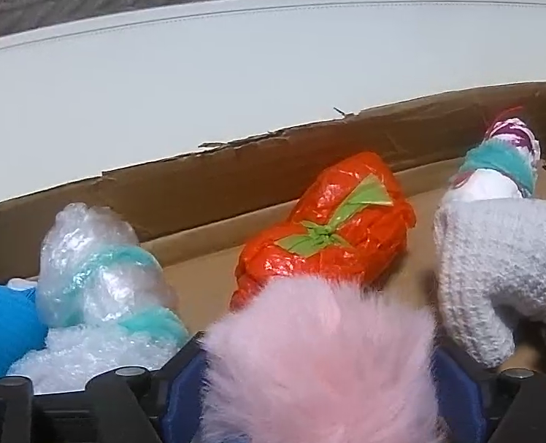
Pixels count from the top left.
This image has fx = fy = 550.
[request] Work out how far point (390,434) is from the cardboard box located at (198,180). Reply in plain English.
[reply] A straight line from point (390,434) to the cardboard box located at (198,180) would be 11.5 centimetres long.
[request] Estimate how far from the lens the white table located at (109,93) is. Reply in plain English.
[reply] The estimated depth of the white table located at (109,93) from the camera is 29.2 centimetres.
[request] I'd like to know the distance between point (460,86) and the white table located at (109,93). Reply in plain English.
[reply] distance from point (460,86) to the white table located at (109,93) is roughly 19.4 centimetres
